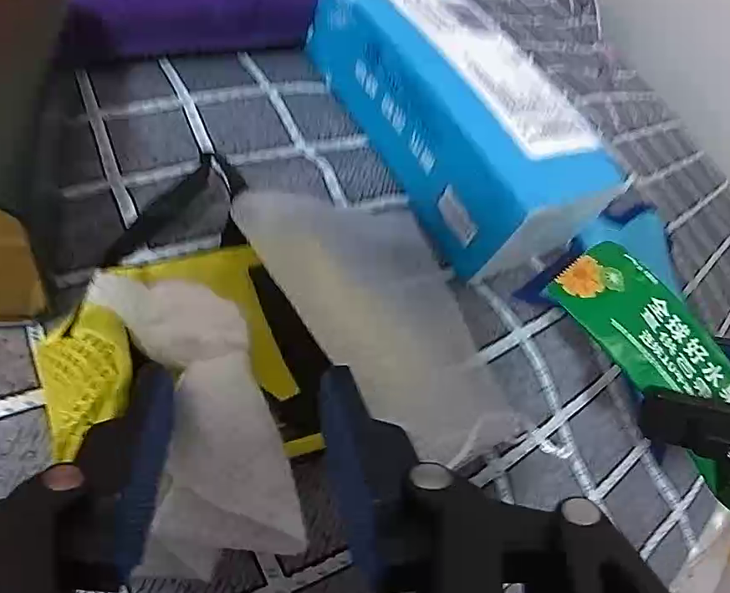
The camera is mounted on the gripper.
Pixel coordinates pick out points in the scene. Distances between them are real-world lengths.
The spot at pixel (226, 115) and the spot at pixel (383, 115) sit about 7 centimetres from each other.
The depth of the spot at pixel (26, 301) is 13 centimetres.
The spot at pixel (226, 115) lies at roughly 22 centimetres from the camera.
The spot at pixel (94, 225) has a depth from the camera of 16 centimetres.
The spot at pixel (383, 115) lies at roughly 22 centimetres from the camera.
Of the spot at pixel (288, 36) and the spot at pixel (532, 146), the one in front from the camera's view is the spot at pixel (532, 146).
